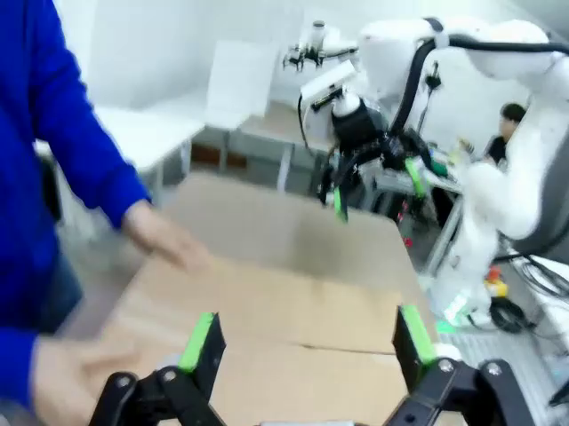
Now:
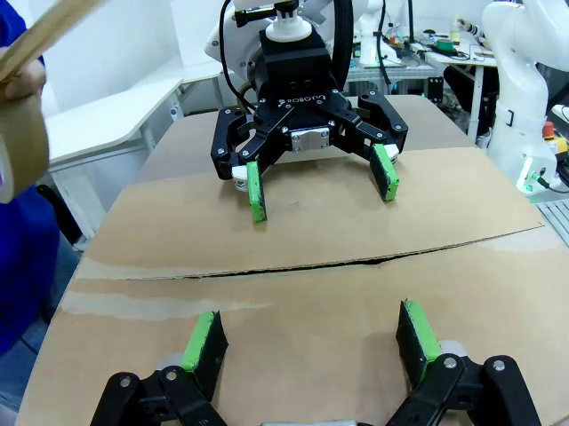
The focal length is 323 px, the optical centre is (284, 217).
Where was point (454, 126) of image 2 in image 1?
[406, 258]
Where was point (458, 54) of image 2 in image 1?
[447, 177]
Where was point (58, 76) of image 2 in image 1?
[95, 73]
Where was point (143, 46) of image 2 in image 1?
[176, 71]
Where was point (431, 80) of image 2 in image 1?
[415, 198]
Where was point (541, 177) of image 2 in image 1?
[471, 314]
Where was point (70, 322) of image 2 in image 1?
[83, 320]
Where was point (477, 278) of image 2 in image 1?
[372, 377]
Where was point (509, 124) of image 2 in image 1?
[454, 267]
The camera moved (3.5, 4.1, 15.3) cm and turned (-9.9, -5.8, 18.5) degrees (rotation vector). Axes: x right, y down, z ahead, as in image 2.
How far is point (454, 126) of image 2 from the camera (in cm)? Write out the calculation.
Match in image 1: (406, 258)
Lens distortion: too large to triangulate
Depth ≈ 53.2 cm
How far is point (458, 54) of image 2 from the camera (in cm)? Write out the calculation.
Match in image 1: (447, 177)
Lens distortion: too large to triangulate
Depth ≈ 143.0 cm
